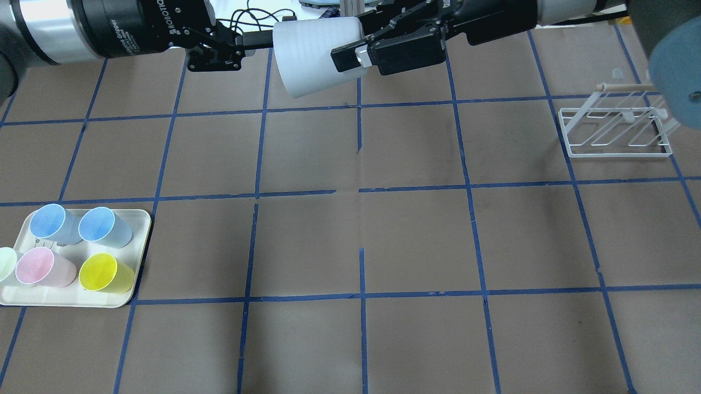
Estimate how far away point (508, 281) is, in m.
0.78
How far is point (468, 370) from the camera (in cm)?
71.8
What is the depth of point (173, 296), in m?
0.80
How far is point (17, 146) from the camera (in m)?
0.99
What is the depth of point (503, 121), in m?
0.94
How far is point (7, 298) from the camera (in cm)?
82.2
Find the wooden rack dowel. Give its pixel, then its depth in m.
(598, 87), 0.760 m
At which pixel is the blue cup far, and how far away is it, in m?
(50, 221), 0.843 m
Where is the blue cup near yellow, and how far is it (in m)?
(98, 224), 0.838 m
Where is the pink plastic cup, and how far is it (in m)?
(37, 265), 0.804 m
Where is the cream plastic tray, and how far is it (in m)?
(70, 258), 0.851 m
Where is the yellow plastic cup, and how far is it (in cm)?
(100, 272), 80.0 cm
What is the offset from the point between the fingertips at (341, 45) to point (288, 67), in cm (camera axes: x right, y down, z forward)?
-5.1, 2.9, -2.0
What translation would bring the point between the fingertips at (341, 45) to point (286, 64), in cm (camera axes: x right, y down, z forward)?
-5.3, 2.7, -2.1
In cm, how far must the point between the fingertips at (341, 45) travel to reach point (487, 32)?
14.2
